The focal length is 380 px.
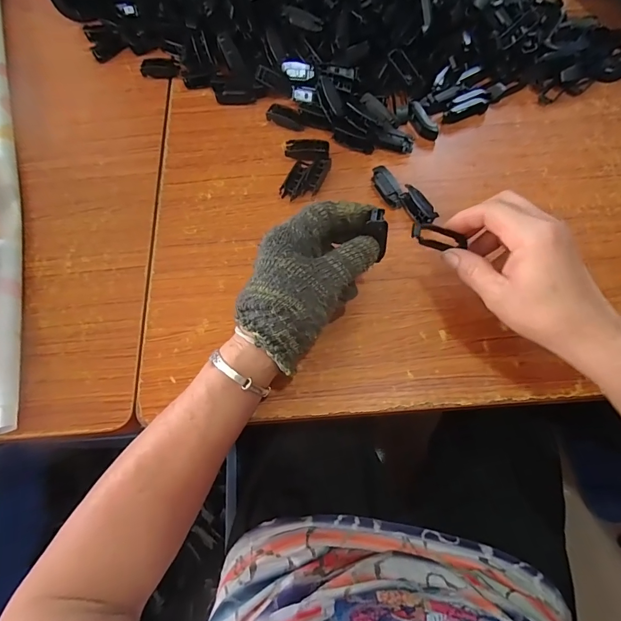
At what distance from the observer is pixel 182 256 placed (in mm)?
386

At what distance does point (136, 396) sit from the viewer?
1.105ft

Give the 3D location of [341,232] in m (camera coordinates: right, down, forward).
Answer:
(0.025, -0.064, 0.308)

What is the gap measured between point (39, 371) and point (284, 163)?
1.072 feet

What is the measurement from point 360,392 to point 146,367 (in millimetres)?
196

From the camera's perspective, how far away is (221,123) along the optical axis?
0.454m

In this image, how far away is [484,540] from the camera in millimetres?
521

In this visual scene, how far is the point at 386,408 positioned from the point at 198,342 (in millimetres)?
182

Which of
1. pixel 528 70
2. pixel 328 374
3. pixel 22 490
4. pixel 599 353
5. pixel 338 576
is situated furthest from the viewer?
pixel 22 490

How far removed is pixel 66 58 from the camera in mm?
504

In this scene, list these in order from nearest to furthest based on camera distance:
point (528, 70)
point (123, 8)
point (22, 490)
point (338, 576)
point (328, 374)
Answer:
point (328, 374) < point (338, 576) < point (528, 70) < point (123, 8) < point (22, 490)

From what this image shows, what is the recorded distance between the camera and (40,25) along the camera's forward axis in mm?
533

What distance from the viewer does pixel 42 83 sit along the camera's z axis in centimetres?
48.5

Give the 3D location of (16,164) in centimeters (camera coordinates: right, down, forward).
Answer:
(-34.6, -17.2, 44.0)

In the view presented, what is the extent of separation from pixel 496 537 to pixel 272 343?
46.5 cm

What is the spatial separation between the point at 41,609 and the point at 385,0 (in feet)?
2.115

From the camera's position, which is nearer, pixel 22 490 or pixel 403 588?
pixel 403 588

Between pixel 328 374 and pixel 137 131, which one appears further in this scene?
pixel 137 131

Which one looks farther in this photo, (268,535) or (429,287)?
(268,535)

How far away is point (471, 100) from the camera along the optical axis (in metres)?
0.439

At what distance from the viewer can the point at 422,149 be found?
430 mm

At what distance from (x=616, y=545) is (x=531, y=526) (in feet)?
1.578

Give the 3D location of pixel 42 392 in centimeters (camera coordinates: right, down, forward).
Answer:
(-24.3, 7.4, 34.2)
